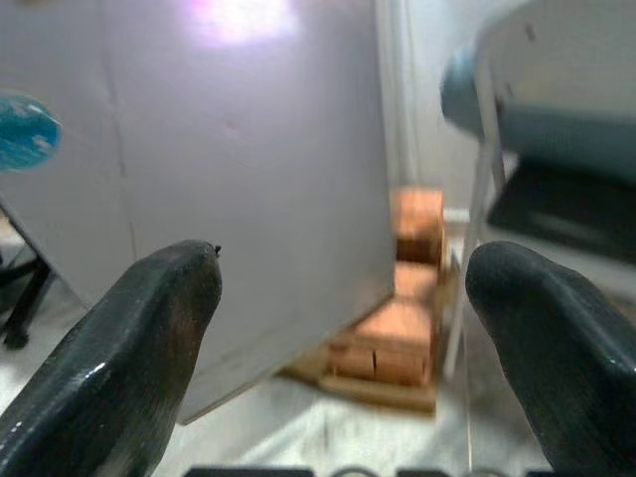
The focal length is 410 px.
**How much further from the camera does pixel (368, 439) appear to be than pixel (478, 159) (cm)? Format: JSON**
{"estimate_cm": 18.0}

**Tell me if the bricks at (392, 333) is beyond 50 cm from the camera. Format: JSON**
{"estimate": true}

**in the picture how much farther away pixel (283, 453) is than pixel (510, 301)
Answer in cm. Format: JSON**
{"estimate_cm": 74.3}

